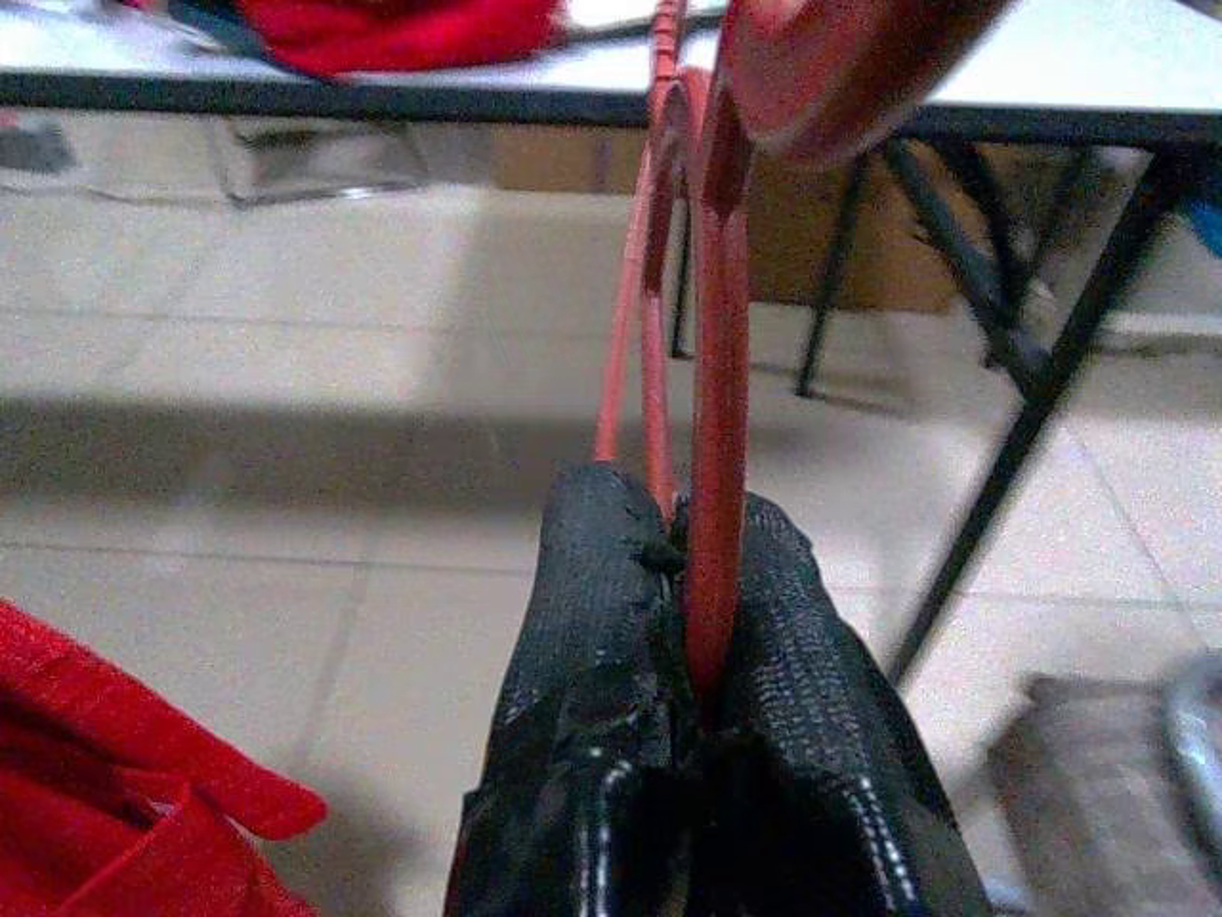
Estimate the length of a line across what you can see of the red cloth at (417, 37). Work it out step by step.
Actual size ≈ 14.9 cm
Edge pixels: (262, 37), (550, 37)
Size in the image = 550 − 262 = 288 px
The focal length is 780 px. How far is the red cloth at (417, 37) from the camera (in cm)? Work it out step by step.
Distance = focal length × actual size / size in the image = 780 × 14.9 / 288 = 40.4 cm
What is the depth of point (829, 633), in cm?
6.4
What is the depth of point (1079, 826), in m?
0.488
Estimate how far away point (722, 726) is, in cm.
6.1
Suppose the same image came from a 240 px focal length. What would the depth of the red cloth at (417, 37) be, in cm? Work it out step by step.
Distance = focal length × actual size / size in the image = 240 × 14.9 / 288 = 12.4 cm
